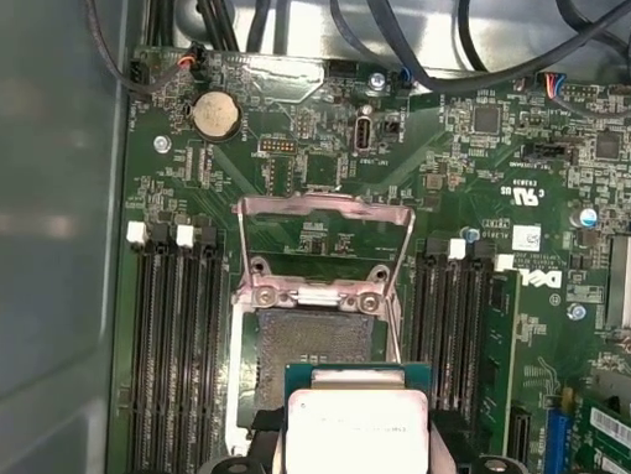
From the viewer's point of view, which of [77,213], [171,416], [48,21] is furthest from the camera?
[171,416]

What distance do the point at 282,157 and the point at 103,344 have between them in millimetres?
117

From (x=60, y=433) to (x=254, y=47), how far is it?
0.620 feet

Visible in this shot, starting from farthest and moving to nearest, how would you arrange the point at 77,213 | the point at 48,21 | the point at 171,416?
the point at 171,416
the point at 77,213
the point at 48,21

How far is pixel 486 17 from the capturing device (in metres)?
0.241

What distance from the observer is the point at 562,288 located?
228 mm

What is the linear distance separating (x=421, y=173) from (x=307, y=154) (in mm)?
54

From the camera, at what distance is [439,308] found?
224 mm

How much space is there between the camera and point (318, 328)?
222 mm

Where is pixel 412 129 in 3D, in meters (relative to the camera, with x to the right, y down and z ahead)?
(0.045, -0.050, 0.228)

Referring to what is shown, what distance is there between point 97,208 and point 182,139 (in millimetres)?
49

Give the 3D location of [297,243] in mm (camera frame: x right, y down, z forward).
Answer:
(-8, 3, 227)

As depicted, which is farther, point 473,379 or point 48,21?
point 473,379

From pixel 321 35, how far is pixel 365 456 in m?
0.192

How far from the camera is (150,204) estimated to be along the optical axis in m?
0.227

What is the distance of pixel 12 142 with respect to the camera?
0.487ft

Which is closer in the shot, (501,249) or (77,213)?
(77,213)

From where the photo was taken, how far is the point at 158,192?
0.227 meters

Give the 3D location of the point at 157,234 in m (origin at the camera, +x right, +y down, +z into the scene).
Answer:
(-0.067, -0.001, 0.210)

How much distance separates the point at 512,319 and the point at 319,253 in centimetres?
8.8

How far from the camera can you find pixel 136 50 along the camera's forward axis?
8.85 inches

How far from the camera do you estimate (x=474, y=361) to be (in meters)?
0.225

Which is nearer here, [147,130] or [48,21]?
[48,21]
